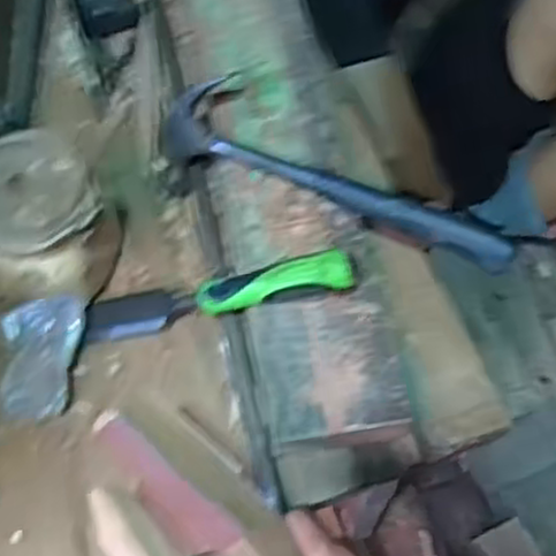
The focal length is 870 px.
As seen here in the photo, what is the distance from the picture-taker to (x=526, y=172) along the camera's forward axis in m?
1.506

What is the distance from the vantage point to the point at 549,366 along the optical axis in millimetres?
1560

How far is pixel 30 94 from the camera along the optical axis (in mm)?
850

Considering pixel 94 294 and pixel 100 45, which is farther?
pixel 100 45

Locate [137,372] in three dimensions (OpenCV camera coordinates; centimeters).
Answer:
(-11.7, 7.8, 72.6)

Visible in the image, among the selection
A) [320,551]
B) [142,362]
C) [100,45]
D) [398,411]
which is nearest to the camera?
[320,551]

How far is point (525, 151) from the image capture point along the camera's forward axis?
150.2 cm

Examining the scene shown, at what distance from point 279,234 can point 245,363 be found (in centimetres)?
11.2

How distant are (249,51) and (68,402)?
1.176 ft

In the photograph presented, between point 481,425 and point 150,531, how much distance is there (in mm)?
305

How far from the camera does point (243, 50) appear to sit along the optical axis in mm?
809

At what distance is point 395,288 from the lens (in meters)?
0.745

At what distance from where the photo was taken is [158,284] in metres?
0.757

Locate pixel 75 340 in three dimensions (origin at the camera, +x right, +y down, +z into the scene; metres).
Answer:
(-0.165, 0.050, 0.711)

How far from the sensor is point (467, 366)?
28.68 inches

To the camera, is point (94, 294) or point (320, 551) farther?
point (94, 294)

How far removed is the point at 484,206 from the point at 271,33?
0.787 m

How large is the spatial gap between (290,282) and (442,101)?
2.965ft

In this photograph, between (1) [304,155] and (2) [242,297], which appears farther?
(1) [304,155]

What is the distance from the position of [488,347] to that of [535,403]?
12.8 centimetres

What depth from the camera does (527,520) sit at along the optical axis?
1.491 m

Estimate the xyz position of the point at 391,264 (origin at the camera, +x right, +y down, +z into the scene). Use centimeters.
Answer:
(9.8, -1.2, 74.5)

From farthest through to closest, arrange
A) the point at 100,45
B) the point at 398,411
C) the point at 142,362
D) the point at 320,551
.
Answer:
the point at 100,45
the point at 142,362
the point at 398,411
the point at 320,551
